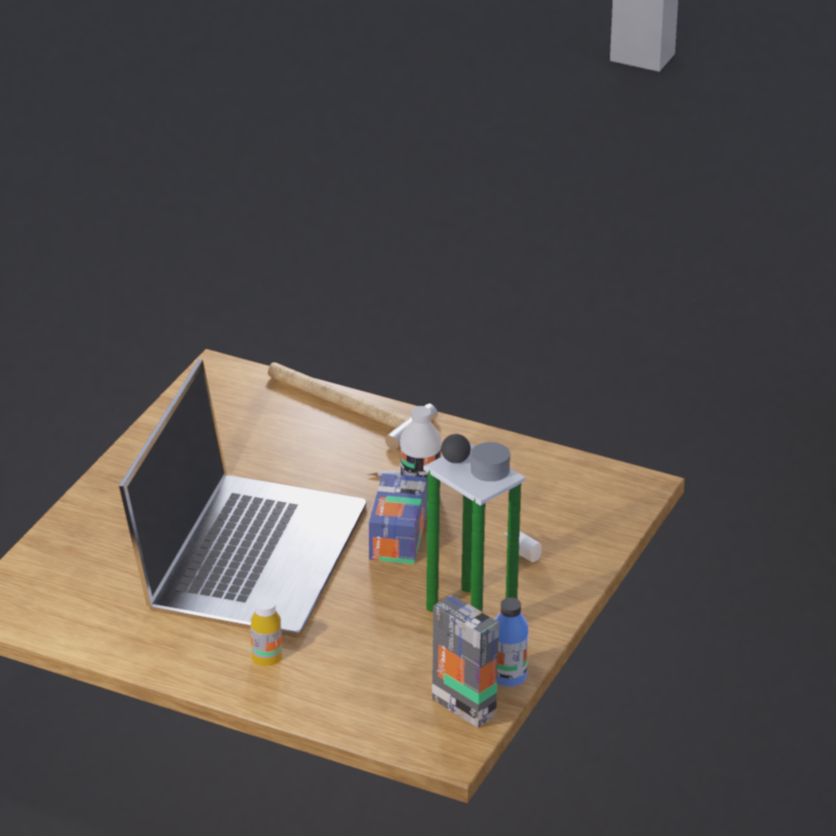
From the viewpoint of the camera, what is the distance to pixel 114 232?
23.070 feet

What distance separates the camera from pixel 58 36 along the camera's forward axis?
781.3 centimetres

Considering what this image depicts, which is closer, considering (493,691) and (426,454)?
(493,691)

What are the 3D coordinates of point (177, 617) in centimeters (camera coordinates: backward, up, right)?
(-471.3, -29.8, -35.9)

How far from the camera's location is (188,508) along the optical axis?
484.7 cm

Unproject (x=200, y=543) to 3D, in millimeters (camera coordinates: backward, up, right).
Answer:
(-4847, -193, -335)

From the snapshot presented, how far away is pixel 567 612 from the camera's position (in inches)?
186.28

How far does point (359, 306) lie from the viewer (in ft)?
22.262

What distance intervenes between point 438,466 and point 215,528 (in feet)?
1.500

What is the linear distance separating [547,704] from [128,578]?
3.759 feet

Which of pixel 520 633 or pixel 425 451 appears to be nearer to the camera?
pixel 520 633

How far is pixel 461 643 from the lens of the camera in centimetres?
445.0

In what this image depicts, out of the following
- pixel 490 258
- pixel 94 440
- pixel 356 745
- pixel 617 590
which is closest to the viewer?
pixel 356 745

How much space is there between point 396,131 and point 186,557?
9.092 feet

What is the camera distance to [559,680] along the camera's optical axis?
5734 millimetres

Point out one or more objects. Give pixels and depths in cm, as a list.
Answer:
- laptop (226, 525): 488.5 cm
- charger (528, 547): 481.8 cm

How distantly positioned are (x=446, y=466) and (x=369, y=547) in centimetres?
28.7

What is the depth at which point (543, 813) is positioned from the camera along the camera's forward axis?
213.89 inches
